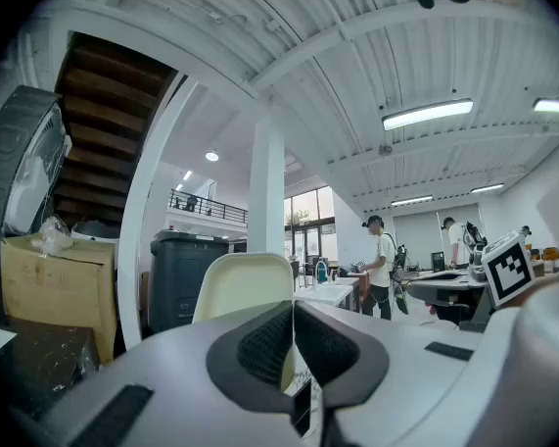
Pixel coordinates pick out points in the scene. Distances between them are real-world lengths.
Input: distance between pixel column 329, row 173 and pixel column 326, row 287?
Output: Approx. 201 centimeters
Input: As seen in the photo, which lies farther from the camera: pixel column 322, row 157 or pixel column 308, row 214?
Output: Pixel column 308, row 214
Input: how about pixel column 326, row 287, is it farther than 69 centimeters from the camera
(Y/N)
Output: Y
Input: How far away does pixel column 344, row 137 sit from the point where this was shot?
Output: Approx. 194 centimeters
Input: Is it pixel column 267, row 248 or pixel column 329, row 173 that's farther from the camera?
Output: Pixel column 329, row 173
